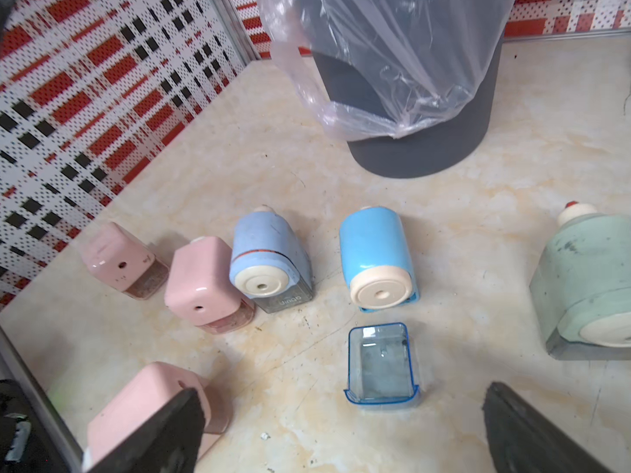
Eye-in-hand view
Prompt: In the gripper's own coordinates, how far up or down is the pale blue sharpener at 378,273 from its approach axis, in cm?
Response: 2.9 down

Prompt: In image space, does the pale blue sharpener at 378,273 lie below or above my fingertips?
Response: above

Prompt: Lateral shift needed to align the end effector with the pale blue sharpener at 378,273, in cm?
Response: 2.7 to the right

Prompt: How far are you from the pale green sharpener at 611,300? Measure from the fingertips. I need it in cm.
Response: 16.3

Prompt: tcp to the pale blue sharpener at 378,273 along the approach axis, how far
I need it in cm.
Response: 12.4

